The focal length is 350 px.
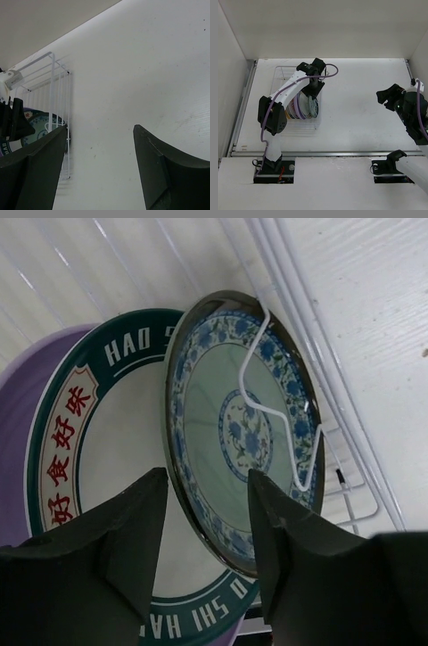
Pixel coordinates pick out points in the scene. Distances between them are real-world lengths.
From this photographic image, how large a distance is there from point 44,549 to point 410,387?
25.3cm

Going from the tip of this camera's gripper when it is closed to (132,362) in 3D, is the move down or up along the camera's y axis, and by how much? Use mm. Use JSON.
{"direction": "up", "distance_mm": 53}

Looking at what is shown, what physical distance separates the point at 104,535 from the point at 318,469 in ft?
0.615

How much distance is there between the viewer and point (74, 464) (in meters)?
0.148

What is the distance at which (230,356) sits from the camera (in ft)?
0.619

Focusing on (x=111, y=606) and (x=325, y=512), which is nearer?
(x=111, y=606)

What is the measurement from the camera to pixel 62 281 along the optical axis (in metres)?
0.235

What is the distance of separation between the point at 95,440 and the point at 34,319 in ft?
0.487

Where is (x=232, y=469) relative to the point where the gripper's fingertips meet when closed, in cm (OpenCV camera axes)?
(1.4, 0.1, 3.4)

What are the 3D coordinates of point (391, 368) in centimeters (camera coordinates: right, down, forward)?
(12.2, -4.4, 23.7)

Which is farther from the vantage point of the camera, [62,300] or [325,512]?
[325,512]

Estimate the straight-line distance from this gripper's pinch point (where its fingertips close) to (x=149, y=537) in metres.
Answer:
0.045

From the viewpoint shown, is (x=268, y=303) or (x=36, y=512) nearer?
(x=36, y=512)

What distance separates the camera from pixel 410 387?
243 mm

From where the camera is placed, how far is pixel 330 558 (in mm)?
43

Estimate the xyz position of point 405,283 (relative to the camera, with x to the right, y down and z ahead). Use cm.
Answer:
(11.4, -8.8, 20.5)

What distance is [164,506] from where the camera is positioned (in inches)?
5.51

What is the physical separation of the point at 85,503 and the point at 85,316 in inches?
5.95

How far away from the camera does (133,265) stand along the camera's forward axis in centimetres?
22.2

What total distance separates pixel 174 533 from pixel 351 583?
156 mm

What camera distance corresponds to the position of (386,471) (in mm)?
290

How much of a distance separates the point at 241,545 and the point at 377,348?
0.158m

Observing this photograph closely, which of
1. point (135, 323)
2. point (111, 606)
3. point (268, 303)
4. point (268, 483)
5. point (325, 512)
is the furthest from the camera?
point (325, 512)

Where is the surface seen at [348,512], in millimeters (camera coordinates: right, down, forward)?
(127, 75, 323)

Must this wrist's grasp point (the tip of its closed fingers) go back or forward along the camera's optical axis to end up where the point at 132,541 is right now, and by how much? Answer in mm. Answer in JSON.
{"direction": "back", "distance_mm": 60}

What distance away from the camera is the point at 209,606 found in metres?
0.193

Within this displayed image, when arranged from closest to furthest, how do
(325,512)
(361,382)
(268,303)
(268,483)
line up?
(268,483) < (268,303) < (361,382) < (325,512)
